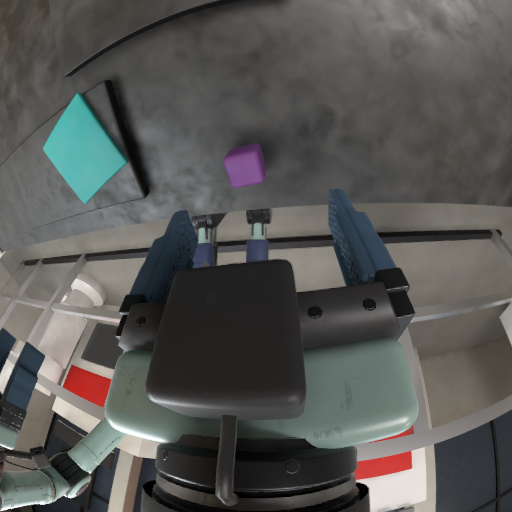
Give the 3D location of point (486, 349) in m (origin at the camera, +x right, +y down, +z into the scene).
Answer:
(3.714, 1.507, 2.191)

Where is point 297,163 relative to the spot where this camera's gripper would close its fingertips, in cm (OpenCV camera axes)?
(4.9, -8.6, 11.0)

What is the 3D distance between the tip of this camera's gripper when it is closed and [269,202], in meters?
0.160

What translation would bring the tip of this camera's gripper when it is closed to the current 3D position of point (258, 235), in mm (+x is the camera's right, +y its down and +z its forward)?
(6, -38, 589)

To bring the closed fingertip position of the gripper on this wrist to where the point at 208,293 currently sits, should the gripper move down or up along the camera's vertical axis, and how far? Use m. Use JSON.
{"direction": "down", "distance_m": 0.036}

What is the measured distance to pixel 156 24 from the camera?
0.146m

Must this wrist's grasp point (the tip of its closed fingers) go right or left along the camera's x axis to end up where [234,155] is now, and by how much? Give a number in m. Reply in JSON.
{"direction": "left", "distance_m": 0.025}

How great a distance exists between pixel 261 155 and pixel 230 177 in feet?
0.145

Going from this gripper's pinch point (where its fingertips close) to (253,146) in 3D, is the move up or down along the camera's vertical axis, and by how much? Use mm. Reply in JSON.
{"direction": "up", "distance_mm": 94}

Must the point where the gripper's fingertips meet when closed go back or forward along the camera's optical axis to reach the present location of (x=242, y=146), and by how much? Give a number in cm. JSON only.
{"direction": "forward", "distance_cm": 9.6}

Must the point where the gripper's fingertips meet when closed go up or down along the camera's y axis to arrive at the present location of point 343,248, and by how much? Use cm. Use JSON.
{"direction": "down", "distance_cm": 2.3}

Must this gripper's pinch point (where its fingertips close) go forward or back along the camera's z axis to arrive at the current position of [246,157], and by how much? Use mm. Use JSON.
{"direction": "forward", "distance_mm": 73}

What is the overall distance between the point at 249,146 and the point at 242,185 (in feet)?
0.152

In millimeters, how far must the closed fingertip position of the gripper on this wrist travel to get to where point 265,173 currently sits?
127

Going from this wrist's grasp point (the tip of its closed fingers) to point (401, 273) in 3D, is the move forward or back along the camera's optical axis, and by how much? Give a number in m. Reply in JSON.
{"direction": "back", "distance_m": 0.075}

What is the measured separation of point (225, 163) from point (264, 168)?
0.047 metres

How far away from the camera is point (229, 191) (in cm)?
30.2

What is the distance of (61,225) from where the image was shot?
0.372 meters

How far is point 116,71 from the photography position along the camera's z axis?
0.188 meters

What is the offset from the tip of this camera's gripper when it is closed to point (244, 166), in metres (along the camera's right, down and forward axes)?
(-0.014, -0.068, 0.080)
